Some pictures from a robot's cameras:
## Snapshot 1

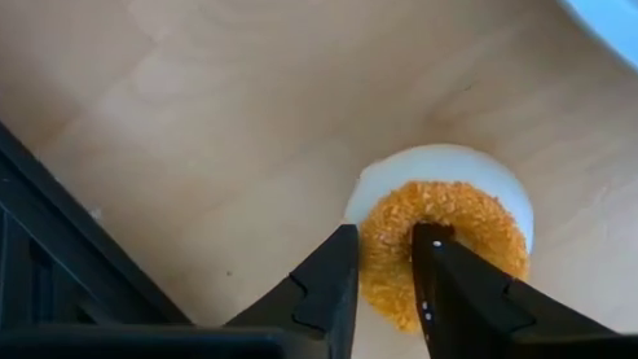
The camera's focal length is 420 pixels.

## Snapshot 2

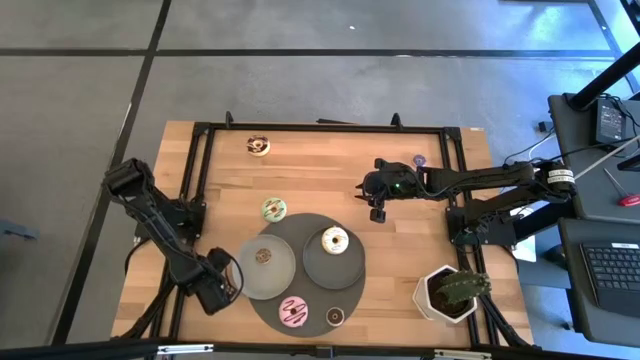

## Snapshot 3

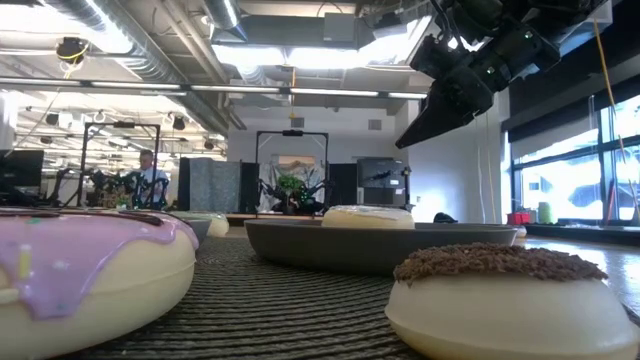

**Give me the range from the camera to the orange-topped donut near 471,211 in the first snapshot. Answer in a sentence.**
The depth at the orange-topped donut near 471,211 in the first snapshot is 9.3 centimetres.

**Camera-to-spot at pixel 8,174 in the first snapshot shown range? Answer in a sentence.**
The spot at pixel 8,174 in the first snapshot shown lies at roughly 12.5 centimetres from the camera.

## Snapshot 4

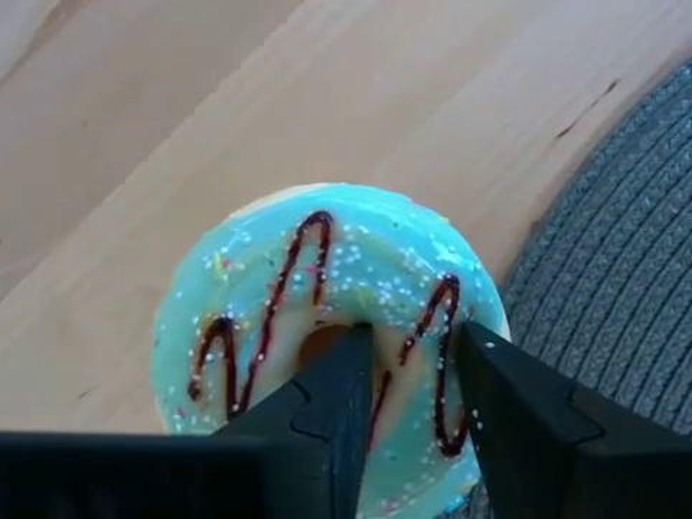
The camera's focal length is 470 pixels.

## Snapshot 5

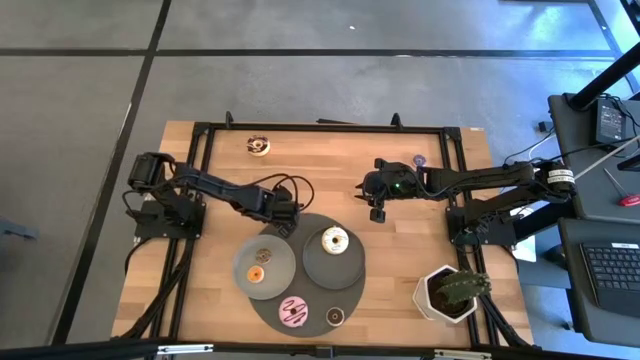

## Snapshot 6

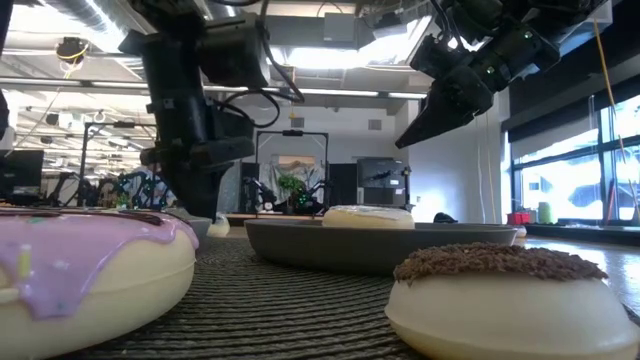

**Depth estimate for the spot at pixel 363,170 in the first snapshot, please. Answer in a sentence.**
From where the picture was taken, the spot at pixel 363,170 in the first snapshot is about 11.6 centimetres away.

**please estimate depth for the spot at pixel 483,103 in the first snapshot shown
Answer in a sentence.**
Looking through the camera, the spot at pixel 483,103 in the first snapshot shown is about 10.4 centimetres away.

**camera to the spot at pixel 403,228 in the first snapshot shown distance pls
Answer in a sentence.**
Relative to the camera, the spot at pixel 403,228 in the first snapshot shown sits at a depth of 9.6 centimetres.

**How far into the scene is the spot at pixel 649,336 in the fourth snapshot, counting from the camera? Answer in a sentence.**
Relative to the camera, the spot at pixel 649,336 in the fourth snapshot sits at a depth of 11.2 centimetres.

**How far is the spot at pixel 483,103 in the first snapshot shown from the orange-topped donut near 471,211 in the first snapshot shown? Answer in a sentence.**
Taking depth into account, the spot at pixel 483,103 in the first snapshot shown and the orange-topped donut near 471,211 in the first snapshot shown are 3.0 centimetres apart.

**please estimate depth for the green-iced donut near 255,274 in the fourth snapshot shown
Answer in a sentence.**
The green-iced donut near 255,274 in the fourth snapshot shown is at a depth of 9.2 centimetres.

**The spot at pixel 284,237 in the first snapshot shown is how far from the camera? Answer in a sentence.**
The camera sees the spot at pixel 284,237 in the first snapshot shown at a depth of 13.3 centimetres.

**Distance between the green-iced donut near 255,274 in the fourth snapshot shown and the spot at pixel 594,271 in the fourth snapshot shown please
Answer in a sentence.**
A string stretched from the green-iced donut near 255,274 in the fourth snapshot shown to the spot at pixel 594,271 in the fourth snapshot shown would measure 8.2 centimetres.

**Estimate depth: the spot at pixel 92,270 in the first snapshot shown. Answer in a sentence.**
The spot at pixel 92,270 in the first snapshot shown lies at roughly 13.1 centimetres from the camera.

